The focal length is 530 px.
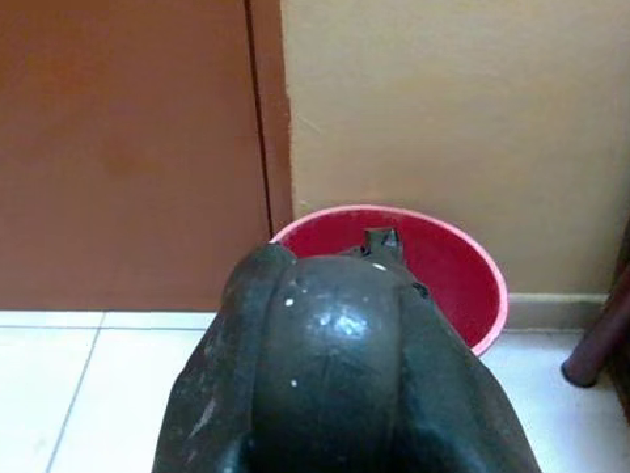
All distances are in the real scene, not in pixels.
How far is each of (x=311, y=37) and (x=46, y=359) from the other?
711 millimetres

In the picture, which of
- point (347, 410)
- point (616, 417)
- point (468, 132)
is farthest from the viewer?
point (616, 417)

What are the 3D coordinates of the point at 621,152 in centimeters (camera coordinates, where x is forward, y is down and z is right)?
(68.8, -10.5, 38.1)

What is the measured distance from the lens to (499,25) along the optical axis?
0.580 m

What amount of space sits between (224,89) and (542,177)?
0.428m

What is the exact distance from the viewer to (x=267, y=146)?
0.690 metres

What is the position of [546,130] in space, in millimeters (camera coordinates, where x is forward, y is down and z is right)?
(667, -130, 282)

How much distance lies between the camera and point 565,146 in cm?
68.3

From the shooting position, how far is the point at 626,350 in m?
0.804

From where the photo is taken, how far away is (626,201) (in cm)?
74.2

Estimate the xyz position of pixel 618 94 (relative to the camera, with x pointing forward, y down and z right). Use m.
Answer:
(0.633, -0.163, 0.348)

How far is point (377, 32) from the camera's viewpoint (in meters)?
0.588

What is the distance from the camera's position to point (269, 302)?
66 mm

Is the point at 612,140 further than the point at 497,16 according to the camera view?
Yes

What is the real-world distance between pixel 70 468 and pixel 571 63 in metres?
0.863

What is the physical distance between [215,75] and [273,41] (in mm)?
82

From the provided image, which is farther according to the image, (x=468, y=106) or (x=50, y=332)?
(x=50, y=332)

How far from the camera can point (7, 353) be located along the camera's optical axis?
911mm

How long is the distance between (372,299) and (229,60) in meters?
0.591

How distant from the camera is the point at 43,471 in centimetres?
77.0

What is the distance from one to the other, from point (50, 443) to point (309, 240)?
51.8 cm

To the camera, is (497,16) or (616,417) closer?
(497,16)

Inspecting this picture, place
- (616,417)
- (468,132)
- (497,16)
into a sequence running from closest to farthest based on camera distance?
(497,16)
(468,132)
(616,417)
